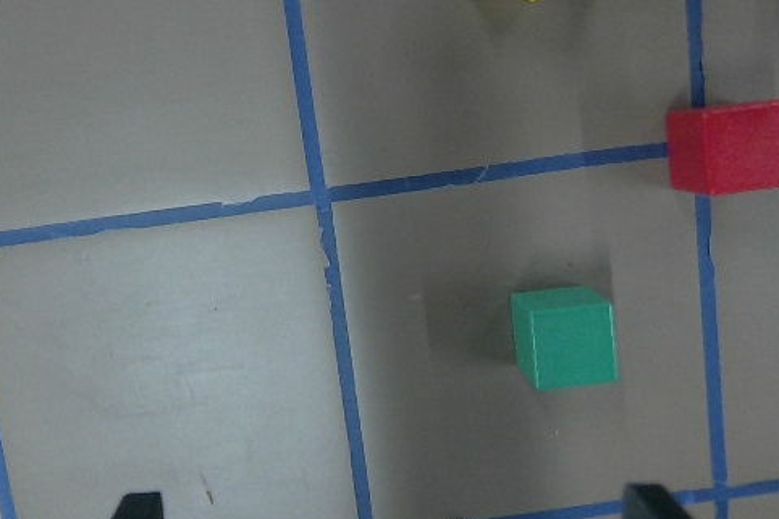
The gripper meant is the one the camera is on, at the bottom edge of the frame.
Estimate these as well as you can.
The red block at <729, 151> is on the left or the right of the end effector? right
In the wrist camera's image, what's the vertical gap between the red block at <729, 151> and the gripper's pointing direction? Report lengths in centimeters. up 7.7
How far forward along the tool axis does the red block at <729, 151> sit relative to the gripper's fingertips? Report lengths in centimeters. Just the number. 27.1
